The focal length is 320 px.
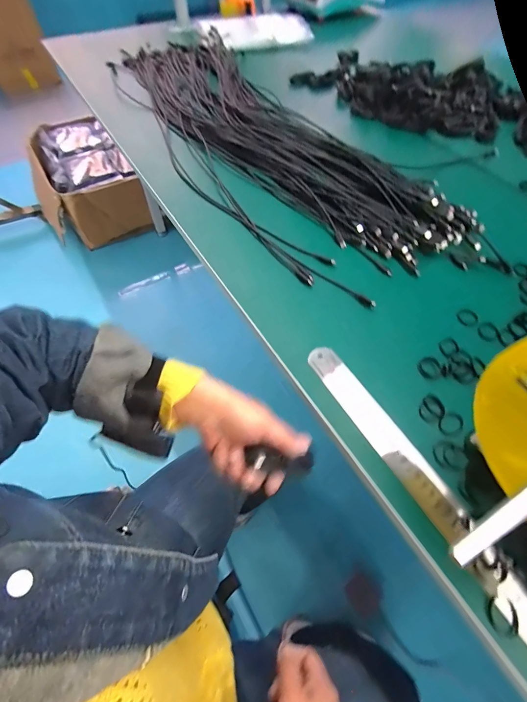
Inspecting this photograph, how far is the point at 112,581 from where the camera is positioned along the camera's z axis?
0.486 ft

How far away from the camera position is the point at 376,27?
51.63 inches

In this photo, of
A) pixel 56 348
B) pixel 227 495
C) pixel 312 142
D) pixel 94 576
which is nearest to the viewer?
pixel 94 576

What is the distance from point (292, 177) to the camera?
0.60 metres

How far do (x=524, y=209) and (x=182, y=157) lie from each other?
696 millimetres

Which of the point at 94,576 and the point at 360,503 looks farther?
the point at 360,503

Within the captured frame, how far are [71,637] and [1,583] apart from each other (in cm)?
3.5

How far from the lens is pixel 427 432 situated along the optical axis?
14.45 inches

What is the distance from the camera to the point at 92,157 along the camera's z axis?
1.64 metres

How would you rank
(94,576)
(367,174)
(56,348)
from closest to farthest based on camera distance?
(94,576) → (56,348) → (367,174)

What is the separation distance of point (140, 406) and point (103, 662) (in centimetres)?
20.0

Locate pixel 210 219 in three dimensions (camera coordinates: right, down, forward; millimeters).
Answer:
(-180, -450, 1102)

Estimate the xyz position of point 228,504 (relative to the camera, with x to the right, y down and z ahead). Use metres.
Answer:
(-0.057, 0.253, 0.528)

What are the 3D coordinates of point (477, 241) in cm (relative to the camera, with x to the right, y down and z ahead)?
(36.0, -18.4, 54.0)

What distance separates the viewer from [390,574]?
907mm

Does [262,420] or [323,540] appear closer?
[262,420]

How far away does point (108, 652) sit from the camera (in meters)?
0.14

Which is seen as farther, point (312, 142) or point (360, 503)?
point (360, 503)

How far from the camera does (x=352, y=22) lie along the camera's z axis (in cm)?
129.1

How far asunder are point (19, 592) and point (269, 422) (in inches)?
8.76

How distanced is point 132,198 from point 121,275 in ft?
1.57

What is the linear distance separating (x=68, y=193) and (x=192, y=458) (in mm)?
1455

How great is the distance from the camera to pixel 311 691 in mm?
308
